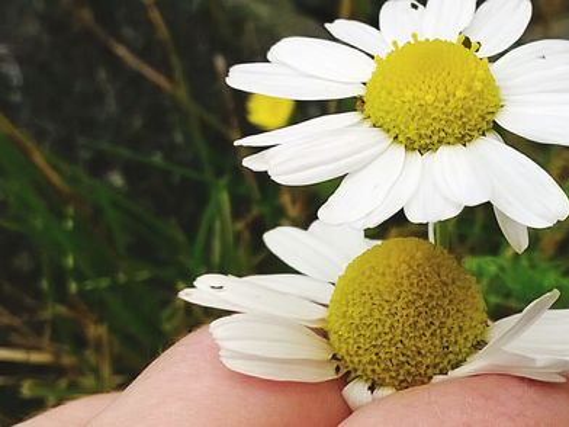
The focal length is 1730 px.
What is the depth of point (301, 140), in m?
0.15
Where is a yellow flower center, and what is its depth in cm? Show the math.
Location: (405, 314)
Opposite edges: (327, 333), (481, 295)
Apparent size = sqrt((481 - 327)^2 + (333 - 295)^2) = 159 px
Actual size: about 1.4 cm
Distance from the camera = focal length * actual size / apparent size = 1730 * 1.4 / 159 = 15.2 cm
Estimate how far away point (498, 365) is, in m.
0.15
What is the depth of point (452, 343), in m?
0.15
